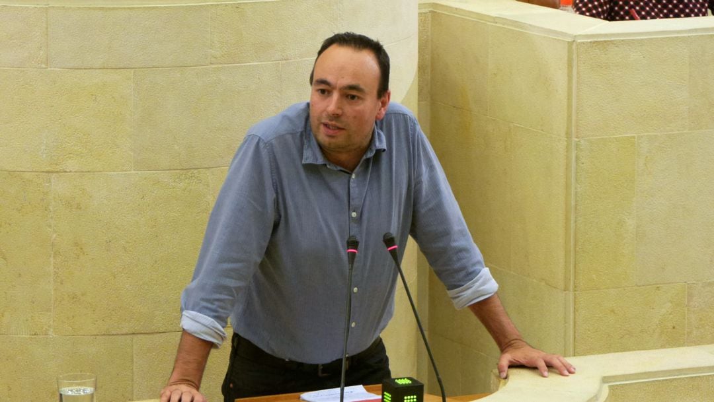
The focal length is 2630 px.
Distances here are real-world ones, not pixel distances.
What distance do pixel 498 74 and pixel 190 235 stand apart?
209cm

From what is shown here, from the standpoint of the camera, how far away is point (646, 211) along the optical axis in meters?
12.5

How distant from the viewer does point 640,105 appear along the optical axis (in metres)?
12.2

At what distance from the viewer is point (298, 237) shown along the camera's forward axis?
8.62m

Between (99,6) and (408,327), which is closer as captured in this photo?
(99,6)

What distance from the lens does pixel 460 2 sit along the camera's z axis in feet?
46.9

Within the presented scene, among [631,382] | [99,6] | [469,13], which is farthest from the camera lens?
[469,13]

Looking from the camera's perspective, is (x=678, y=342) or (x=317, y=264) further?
(x=678, y=342)

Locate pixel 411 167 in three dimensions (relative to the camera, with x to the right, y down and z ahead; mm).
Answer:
(186, -113, 8945)

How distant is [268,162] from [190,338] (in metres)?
0.72

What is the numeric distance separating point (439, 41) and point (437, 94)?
35 cm

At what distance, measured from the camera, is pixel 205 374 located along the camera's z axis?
40.8ft

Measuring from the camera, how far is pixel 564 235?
492 inches

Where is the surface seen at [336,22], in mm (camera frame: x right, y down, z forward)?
(-94, -833, 12211)

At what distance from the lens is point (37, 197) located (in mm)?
11789

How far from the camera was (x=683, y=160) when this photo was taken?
12.4m

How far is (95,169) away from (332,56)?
344 centimetres

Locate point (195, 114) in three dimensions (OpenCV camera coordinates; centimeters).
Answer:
(-73, -39, 1180)

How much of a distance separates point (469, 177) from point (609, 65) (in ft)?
6.94

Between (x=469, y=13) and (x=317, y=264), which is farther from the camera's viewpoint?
(x=469, y=13)

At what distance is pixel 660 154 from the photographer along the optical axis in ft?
40.5

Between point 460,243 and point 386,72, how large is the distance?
683 mm

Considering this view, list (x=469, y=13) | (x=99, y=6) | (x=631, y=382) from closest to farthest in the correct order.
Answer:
(x=631, y=382) < (x=99, y=6) < (x=469, y=13)
